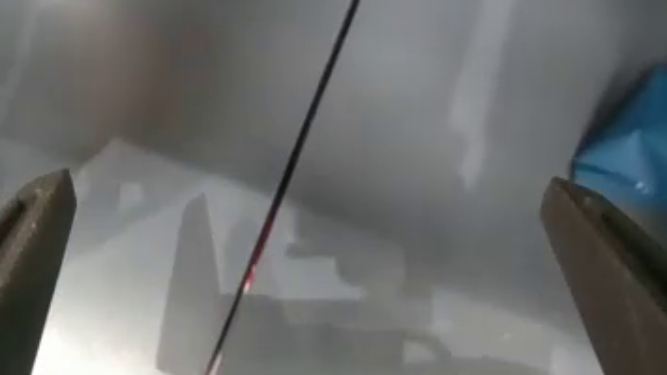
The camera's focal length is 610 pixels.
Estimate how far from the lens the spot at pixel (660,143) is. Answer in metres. 0.230 m
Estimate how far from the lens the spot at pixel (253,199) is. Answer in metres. 0.233 m
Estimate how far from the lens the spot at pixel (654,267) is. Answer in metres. 0.101 m
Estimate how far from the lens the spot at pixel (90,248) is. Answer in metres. 0.215 m
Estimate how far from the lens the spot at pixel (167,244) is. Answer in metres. 0.221 m
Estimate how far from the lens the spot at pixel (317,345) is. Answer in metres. 0.216 m
